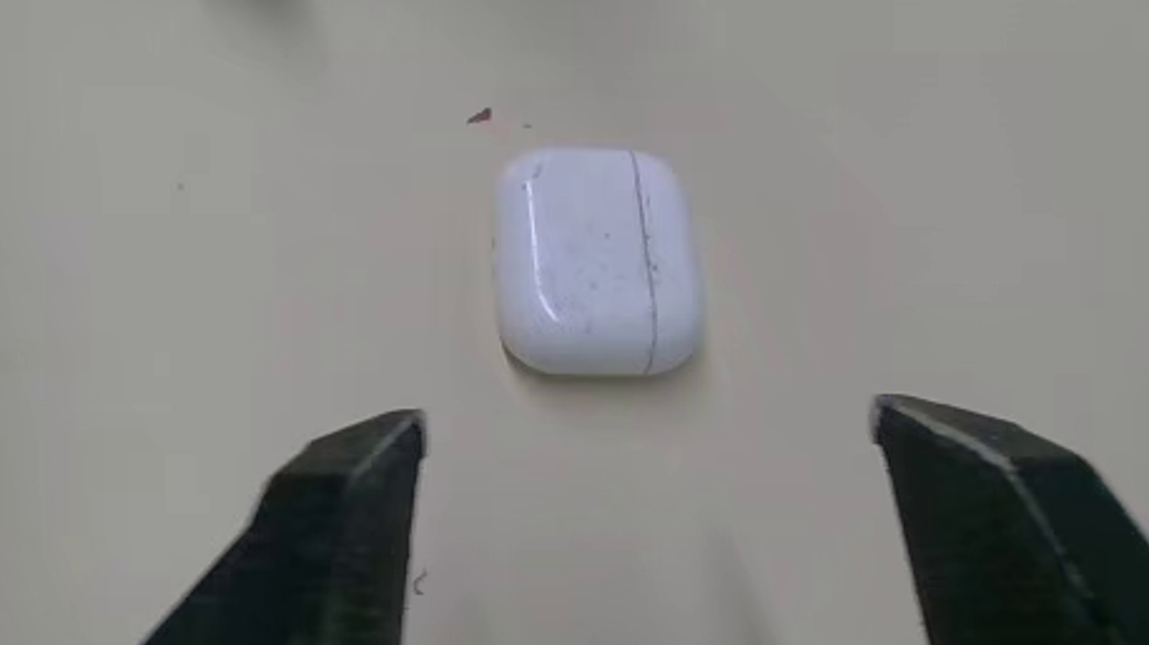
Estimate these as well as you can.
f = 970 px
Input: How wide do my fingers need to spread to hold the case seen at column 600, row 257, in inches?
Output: Maybe 1.8 inches.
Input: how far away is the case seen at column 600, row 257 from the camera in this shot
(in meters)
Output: I'd say 0.209 meters.
